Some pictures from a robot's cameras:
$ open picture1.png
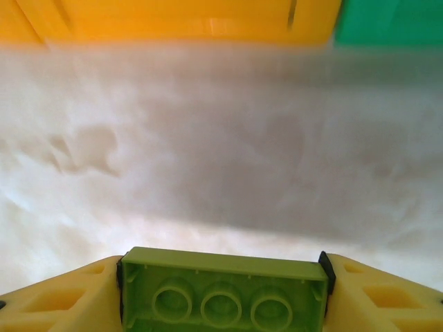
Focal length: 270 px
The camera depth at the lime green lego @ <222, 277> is 77 millimetres.
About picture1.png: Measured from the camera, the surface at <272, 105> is 135 millimetres away.
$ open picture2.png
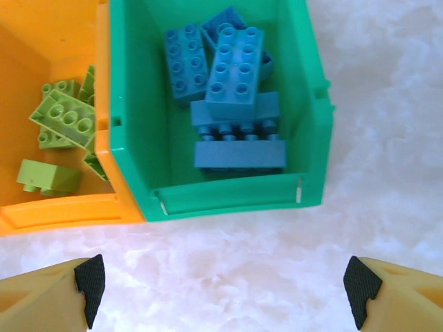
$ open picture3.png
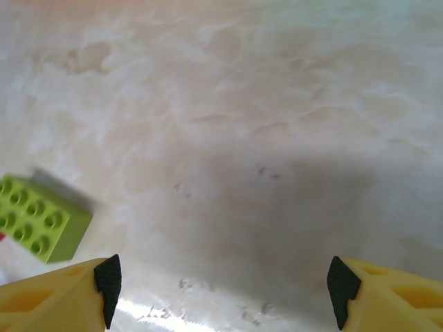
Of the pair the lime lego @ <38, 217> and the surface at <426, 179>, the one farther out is the lime lego @ <38, 217>.
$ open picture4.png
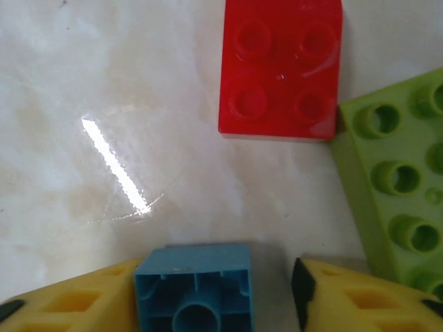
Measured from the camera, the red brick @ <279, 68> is 72 millimetres away.
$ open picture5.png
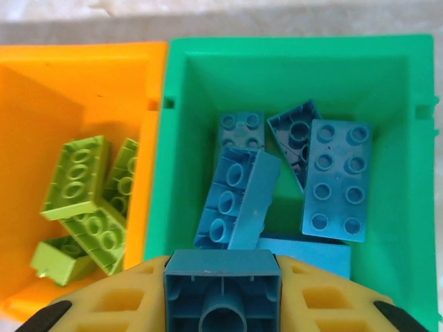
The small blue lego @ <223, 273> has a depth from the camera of 70 millimetres.
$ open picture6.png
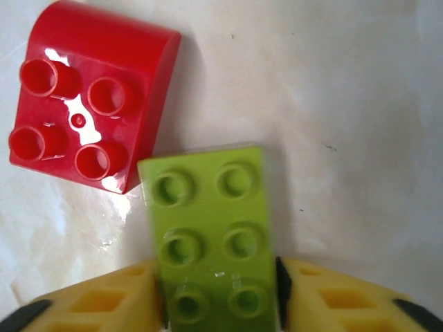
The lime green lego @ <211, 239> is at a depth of 73 millimetres.
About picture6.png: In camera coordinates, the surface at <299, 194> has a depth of 90 millimetres.
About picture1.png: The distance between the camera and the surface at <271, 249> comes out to 138 millimetres.
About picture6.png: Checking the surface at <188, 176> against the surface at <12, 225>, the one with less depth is the surface at <188, 176>.
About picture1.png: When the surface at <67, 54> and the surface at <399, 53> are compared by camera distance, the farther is the surface at <67, 54>.
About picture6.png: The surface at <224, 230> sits 72 millimetres from the camera.
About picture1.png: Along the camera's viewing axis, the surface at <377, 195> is 131 millimetres out.
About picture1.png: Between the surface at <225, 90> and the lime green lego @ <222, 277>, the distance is 93 millimetres.
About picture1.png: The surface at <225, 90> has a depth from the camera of 138 millimetres.
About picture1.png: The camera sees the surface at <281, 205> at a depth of 137 millimetres.
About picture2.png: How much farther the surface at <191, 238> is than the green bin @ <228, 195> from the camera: 40 millimetres.
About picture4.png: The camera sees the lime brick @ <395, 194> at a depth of 71 millimetres.
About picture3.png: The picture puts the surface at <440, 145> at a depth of 133 millimetres.
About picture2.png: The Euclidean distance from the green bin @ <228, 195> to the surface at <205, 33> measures 136 millimetres.
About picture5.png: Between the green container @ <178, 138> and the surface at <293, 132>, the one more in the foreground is the green container @ <178, 138>.
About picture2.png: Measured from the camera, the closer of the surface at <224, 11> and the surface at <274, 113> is the surface at <274, 113>.
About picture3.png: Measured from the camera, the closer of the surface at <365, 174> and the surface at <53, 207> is the surface at <365, 174>.
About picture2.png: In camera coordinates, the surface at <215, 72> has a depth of 178 millimetres.
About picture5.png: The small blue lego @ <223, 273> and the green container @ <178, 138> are 78 millimetres apart.
